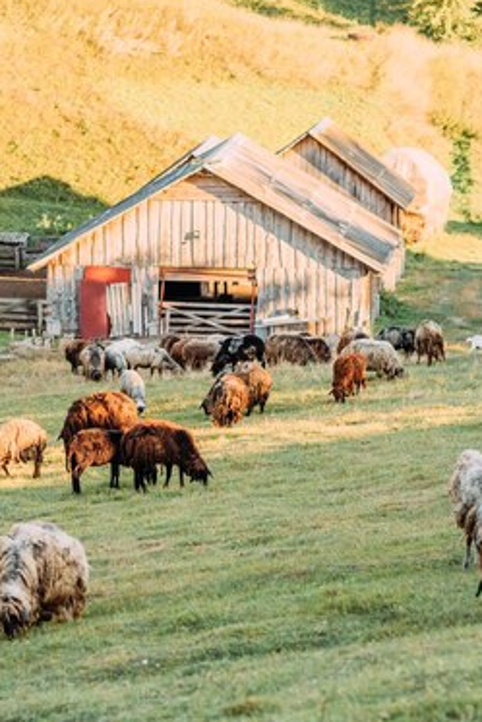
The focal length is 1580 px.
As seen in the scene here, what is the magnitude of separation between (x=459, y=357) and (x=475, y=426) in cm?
1395

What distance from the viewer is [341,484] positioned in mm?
22768

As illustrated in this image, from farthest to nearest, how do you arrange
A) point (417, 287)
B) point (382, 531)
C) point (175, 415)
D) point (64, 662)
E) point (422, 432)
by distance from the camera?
1. point (417, 287)
2. point (175, 415)
3. point (422, 432)
4. point (382, 531)
5. point (64, 662)

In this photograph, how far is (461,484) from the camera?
17888 mm

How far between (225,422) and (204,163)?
18832 mm

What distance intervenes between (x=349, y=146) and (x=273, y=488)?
41.0 metres

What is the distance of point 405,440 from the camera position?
25.7m

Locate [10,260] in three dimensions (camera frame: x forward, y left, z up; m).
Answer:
(56.51, 8.27, 3.61)

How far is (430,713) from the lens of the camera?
38.3 ft

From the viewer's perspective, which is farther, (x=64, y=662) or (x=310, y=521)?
(x=310, y=521)

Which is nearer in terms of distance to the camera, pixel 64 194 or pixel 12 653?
pixel 12 653

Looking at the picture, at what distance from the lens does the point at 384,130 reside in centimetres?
7956

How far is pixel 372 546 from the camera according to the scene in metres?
18.4

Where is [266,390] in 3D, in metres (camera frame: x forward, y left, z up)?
(30.45, -0.48, -0.56)

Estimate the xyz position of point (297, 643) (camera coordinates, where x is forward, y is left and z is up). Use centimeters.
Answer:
(1518, -53, -270)

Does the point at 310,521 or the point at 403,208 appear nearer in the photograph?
the point at 310,521

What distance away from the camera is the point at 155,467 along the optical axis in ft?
79.8

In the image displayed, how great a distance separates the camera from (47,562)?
17.0 m

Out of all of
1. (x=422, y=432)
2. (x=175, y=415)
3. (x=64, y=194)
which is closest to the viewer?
(x=422, y=432)

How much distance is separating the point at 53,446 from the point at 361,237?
70.3 ft

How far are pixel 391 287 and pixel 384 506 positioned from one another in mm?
36484

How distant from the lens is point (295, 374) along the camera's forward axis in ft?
119

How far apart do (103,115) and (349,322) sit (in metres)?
31.9
